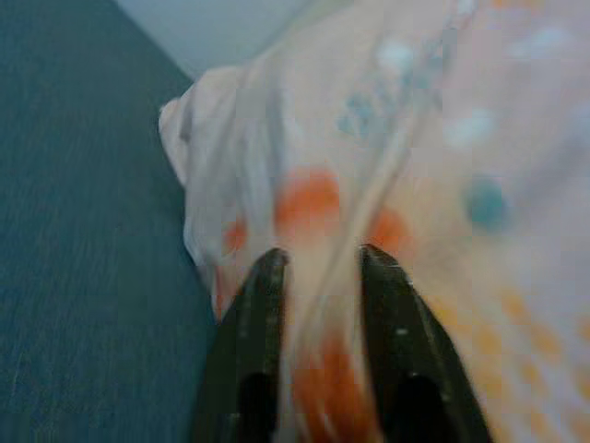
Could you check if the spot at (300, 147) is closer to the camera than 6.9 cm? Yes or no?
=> No
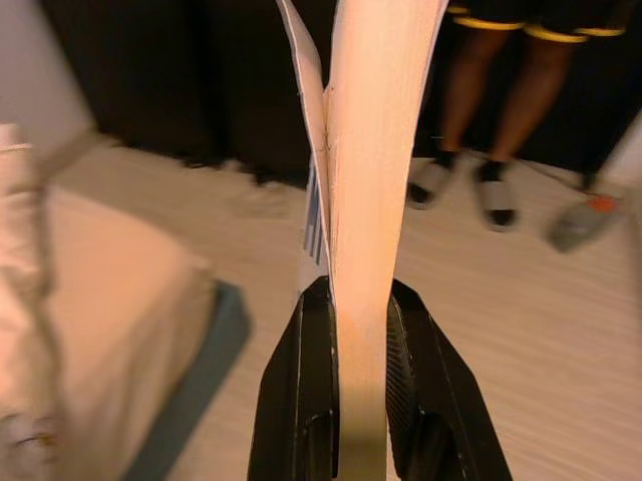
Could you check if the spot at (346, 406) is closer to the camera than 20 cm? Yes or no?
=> Yes
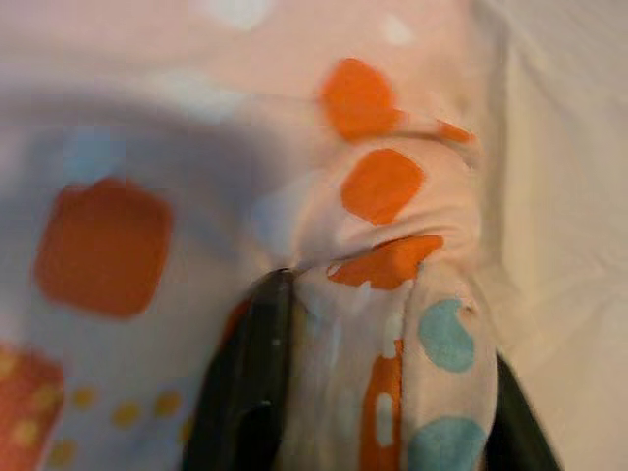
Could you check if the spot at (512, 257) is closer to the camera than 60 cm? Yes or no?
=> Yes
